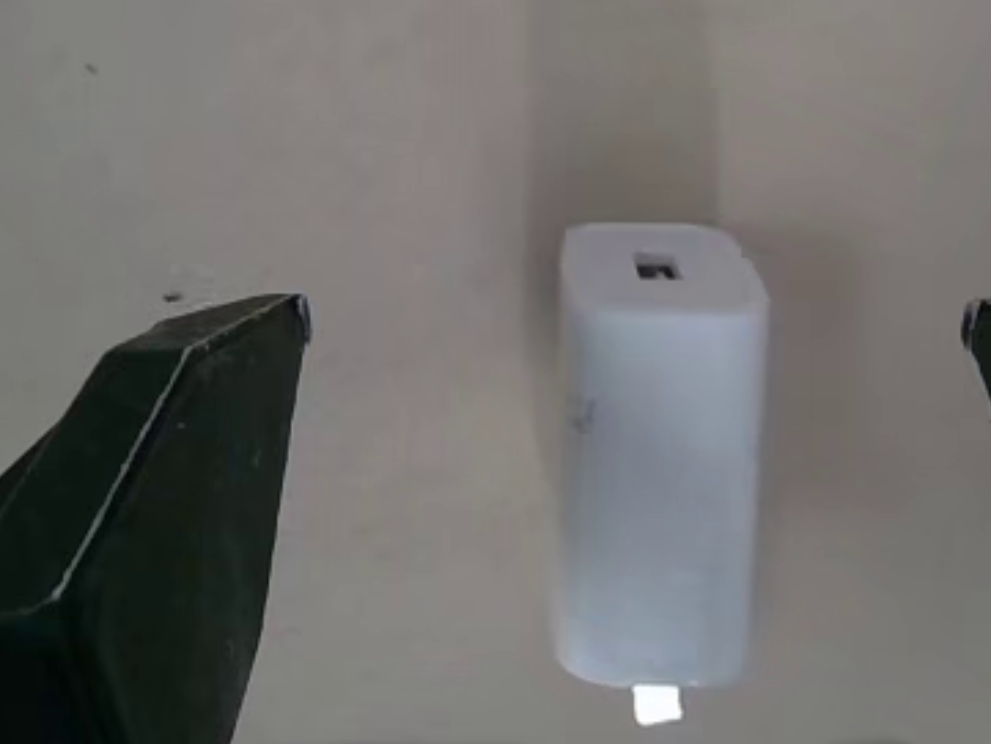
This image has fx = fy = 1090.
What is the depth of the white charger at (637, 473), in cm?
13.2
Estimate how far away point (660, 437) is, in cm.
12.6
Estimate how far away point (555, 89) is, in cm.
15.7
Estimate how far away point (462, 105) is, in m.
0.16
